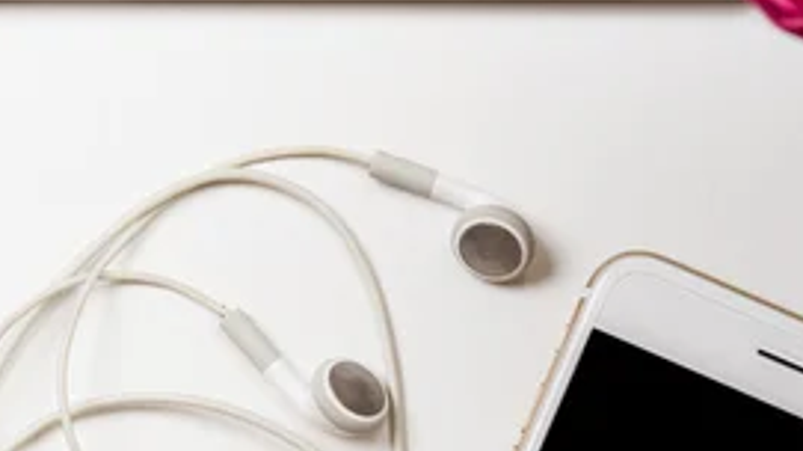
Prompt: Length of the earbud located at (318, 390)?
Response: ~3.6cm

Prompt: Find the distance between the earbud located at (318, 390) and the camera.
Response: ~49.9cm

